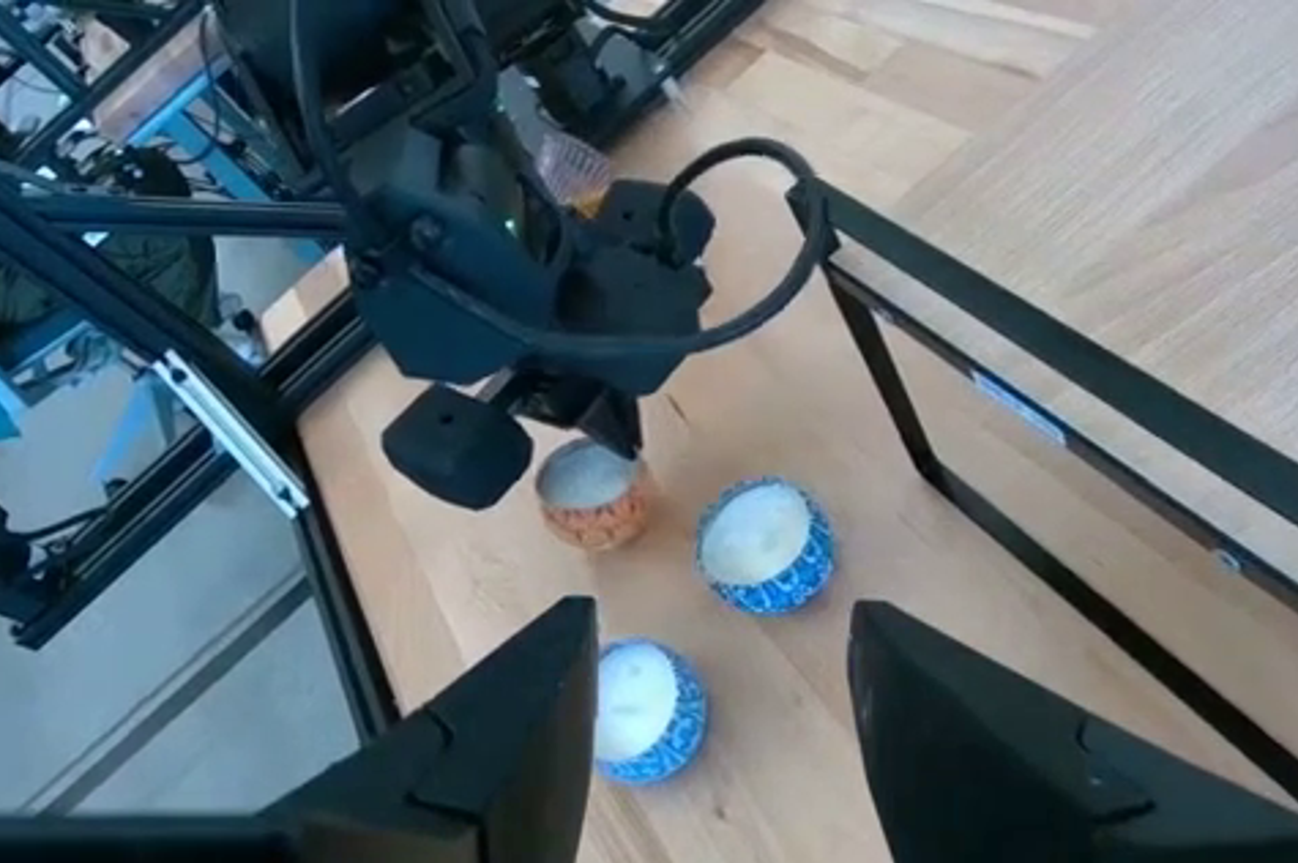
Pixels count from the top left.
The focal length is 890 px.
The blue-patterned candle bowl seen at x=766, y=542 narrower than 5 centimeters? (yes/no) no
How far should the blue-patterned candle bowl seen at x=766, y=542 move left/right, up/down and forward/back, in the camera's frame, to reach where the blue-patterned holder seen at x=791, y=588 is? right: 0.9 centimeters, down: 2.0 centimeters and back: 1.4 centimeters
